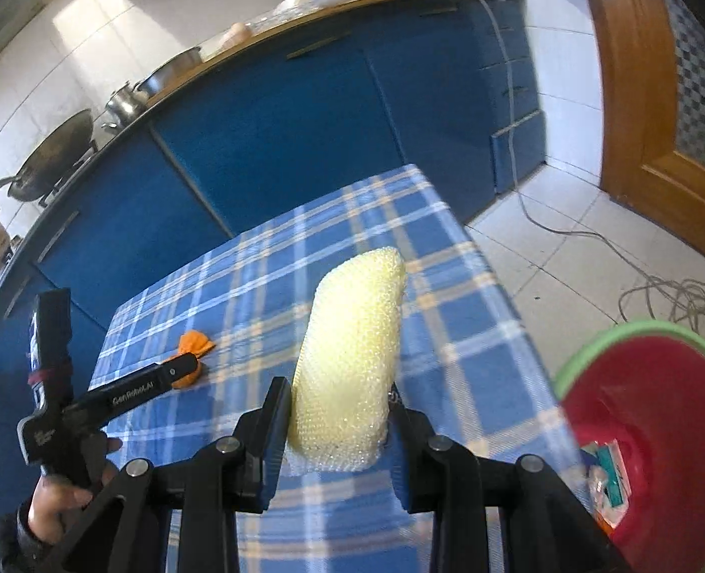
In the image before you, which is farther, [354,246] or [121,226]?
[121,226]

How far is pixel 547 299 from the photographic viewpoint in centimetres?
76.7

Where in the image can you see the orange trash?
(194,347)

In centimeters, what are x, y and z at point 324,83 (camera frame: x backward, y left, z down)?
(-55.1, 5.2, -43.4)

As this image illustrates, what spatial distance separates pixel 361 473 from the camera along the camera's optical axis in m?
0.16

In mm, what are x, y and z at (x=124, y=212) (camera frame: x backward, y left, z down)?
(-471, 440, -155)

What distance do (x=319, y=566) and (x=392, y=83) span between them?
83.1 centimetres

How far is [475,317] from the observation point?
20.4 centimetres

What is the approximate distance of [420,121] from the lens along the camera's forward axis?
722mm

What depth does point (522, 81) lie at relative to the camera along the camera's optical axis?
81.9 centimetres

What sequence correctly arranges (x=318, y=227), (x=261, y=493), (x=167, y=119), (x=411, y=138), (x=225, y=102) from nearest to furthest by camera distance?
1. (x=261, y=493)
2. (x=318, y=227)
3. (x=167, y=119)
4. (x=225, y=102)
5. (x=411, y=138)

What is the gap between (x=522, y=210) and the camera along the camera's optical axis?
101.0 cm

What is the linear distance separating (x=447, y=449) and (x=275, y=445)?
49 mm

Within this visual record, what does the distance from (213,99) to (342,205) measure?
36.8 centimetres

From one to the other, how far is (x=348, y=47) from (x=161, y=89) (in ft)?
1.59

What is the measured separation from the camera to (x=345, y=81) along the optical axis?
570 mm

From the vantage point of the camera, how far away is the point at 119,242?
490mm

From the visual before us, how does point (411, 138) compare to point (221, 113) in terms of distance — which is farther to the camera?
point (411, 138)
